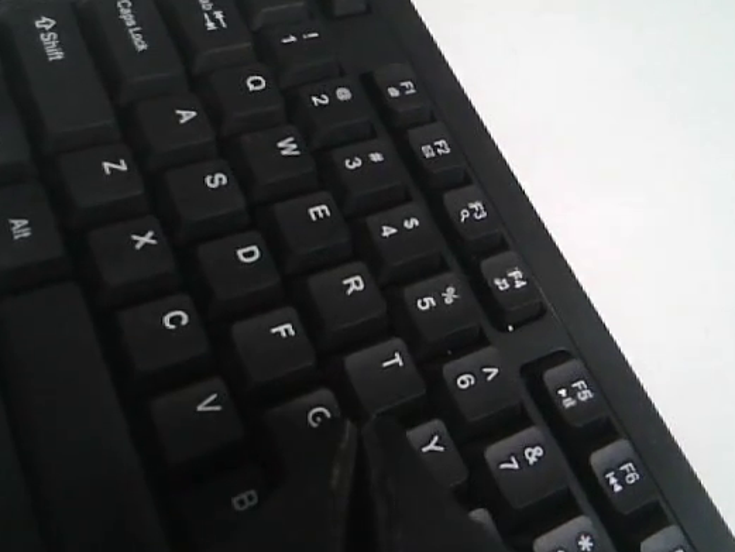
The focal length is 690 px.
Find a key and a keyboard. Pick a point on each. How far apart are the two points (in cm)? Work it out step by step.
Key: pixel (57, 74), depth ≈ 15.4 cm
Keyboard: pixel (203, 229), depth ≈ 14.8 cm
Difference across the image ≈ 4.8 cm
Depth difference = 15.4 - 14.8 = 0.6 cm
Distance = sqrt(difference across the image^2 + depth difference^2) = sqrt(4.8^2 + 0.6^2) = 4.8 cm
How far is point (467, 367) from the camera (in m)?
0.15
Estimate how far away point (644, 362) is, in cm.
19.2
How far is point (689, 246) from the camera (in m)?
0.21
